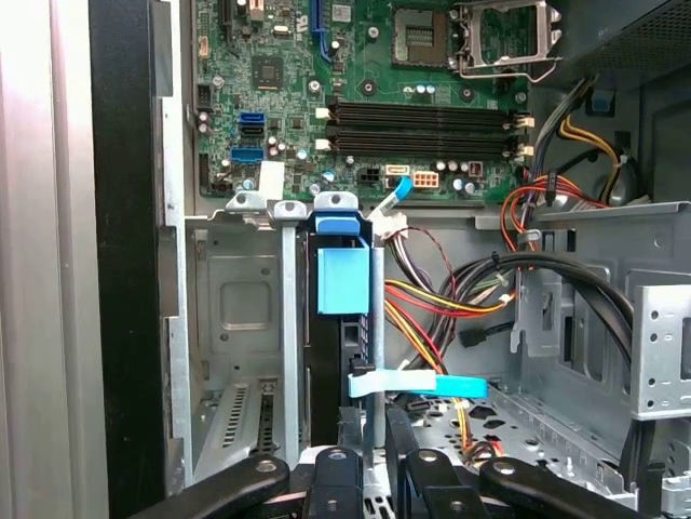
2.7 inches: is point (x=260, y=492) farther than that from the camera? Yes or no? yes
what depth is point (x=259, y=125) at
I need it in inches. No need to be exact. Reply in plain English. Point (x=259, y=125) sits 11 inches from the camera.
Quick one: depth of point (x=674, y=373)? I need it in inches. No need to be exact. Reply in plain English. The range from the camera to point (x=674, y=373) is 8 inches.
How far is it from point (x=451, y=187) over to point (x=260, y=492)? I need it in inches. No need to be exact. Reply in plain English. The distance from point (x=451, y=187) to point (x=260, y=492) is 11 inches.
